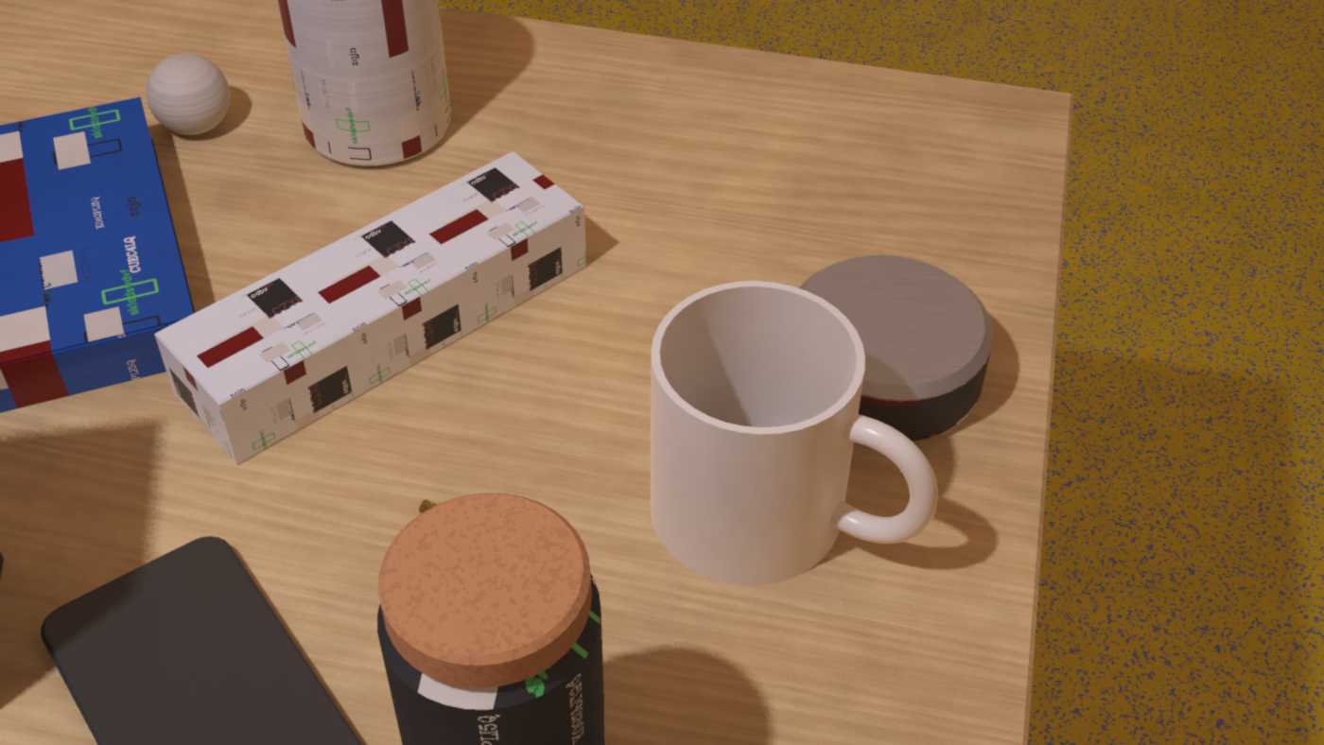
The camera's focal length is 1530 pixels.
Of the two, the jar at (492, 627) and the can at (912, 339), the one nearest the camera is the jar.
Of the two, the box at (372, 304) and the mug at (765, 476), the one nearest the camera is the mug.
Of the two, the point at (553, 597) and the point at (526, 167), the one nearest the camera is the point at (553, 597).
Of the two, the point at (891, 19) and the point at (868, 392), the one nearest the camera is the point at (868, 392).
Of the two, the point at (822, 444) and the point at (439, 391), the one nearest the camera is the point at (822, 444).
